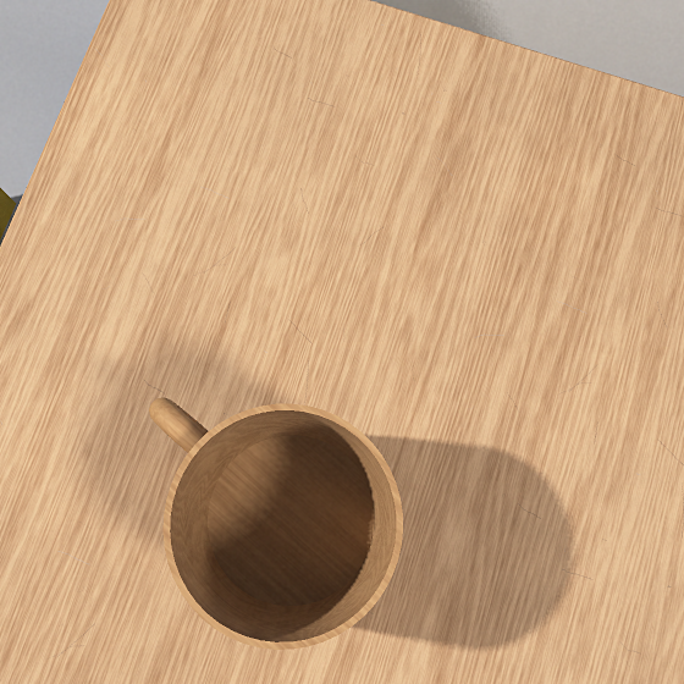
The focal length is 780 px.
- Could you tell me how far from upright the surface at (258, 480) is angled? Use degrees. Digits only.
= 90
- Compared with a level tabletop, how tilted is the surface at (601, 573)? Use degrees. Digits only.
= 0
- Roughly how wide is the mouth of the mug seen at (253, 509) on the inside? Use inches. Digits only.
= 3
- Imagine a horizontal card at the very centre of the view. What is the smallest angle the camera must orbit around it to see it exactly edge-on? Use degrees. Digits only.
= 78
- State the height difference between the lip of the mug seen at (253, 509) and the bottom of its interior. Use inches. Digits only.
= 3
